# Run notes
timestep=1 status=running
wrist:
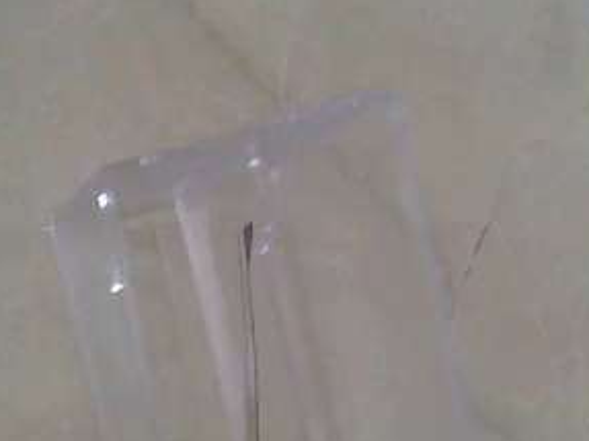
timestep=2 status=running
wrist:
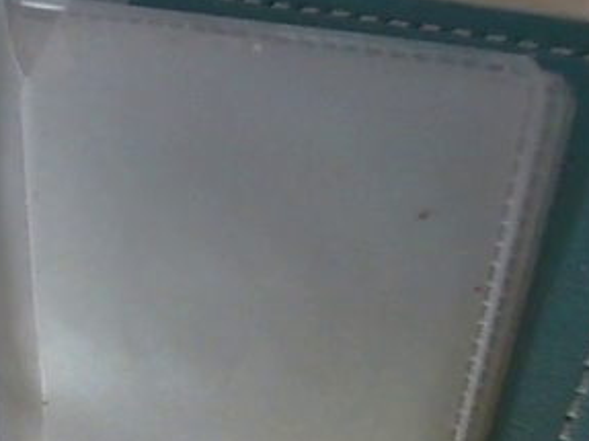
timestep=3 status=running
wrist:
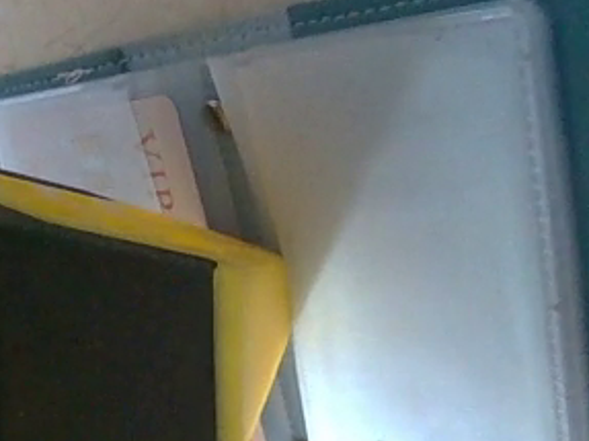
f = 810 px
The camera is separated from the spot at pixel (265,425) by 16.6cm.
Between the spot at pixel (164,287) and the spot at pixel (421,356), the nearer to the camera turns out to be the spot at pixel (164,287).
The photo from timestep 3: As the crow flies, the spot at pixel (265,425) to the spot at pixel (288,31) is 7.9cm.
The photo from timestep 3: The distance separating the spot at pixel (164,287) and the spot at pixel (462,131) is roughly 4.7cm.
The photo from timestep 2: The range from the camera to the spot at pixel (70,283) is 10.0cm.
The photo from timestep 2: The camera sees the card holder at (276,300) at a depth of 9.9cm.
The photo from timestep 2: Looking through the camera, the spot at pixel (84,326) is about 10.2cm away.
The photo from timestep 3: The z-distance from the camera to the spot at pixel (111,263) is 10.2cm.
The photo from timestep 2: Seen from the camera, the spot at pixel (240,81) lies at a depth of 9.2cm.
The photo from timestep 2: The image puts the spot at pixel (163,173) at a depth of 9.5cm.
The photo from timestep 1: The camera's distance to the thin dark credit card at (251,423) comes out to 22.6cm.
